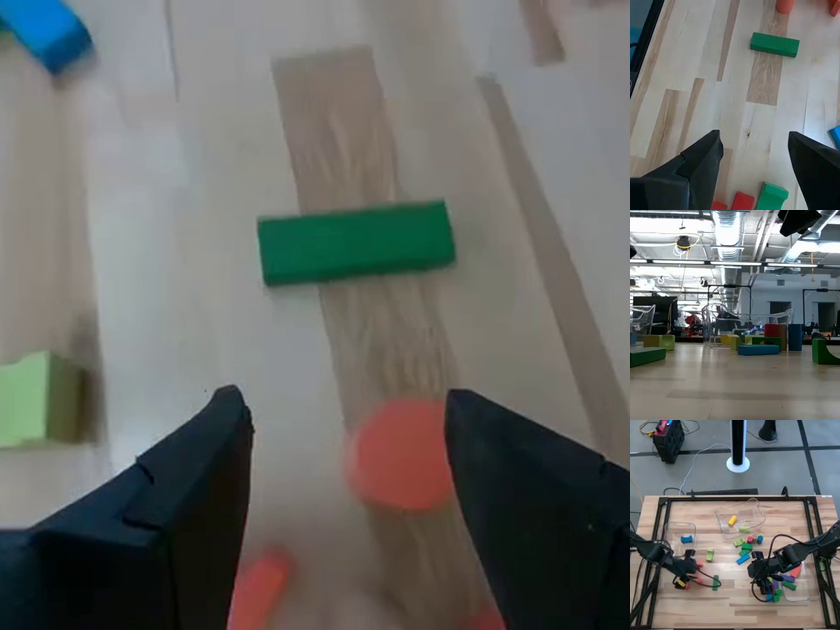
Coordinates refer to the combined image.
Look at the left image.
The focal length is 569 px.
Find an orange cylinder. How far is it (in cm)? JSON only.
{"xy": [399, 457], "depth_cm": 15.0}
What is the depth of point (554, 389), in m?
0.215
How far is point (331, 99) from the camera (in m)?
0.251
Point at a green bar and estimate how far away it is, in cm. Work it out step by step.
Pixel: (356, 242)
Opposite edges: (261, 253), (452, 232)
Span in the image = sqrt((452 - 261)^2 + (253 - 232)^2) = 192 px
Physical span ≈ 7.4 cm
Depth = focal length * physical span / span in the image = 569 * 7.4 / 192 = 21.9 cm
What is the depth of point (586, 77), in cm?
25.3
